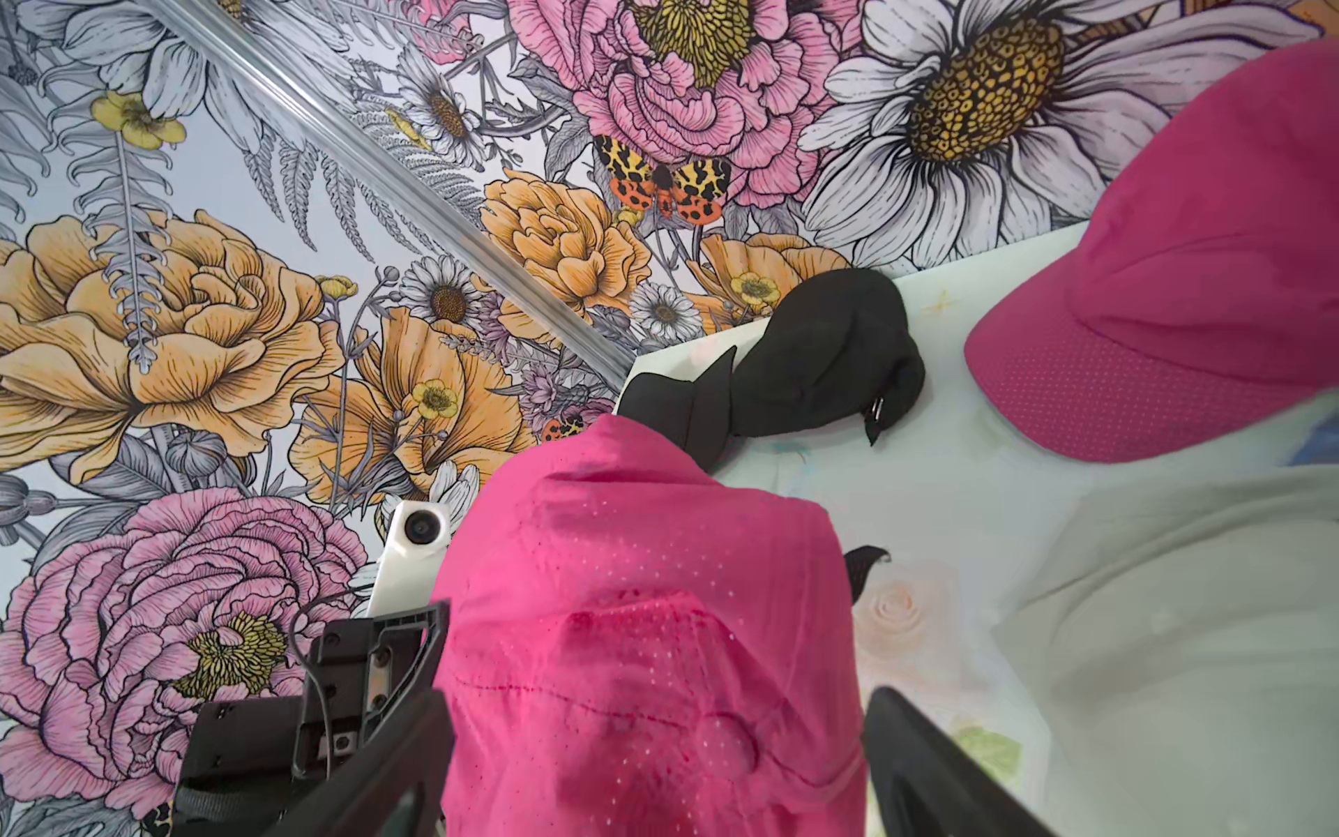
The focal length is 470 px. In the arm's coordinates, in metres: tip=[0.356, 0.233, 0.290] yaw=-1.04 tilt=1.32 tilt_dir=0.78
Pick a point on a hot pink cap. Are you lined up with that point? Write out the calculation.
Hot pink cap: at (1174, 333)
Where the gripper would land if it went straight down: (1033, 834)
Gap right in the picture ≈ 0.177 m
Gap up in the picture ≈ 0.201 m
Picture right, in the arm's axes = (cos(yaw), sin(yaw)) = (cos(-1.04), sin(-1.04)) = (0.506, -0.862)
Picture up, in the arm's axes = (-sin(yaw), cos(yaw)) = (0.862, 0.506)
Move = gap right × picture right + gap up × picture up = 0.177 × (0.506, -0.862) + 0.201 × (0.862, 0.506) = (0.263, -0.051) m
Goal = tip + move = (0.356, 0.233) + (0.263, -0.051) = (0.619, 0.182) m
Length of the move = √(0.263² + (-0.051)²) = 0.268 m
Lined up (within 0.02 m)? 0.268 ≥ 0.02, so no
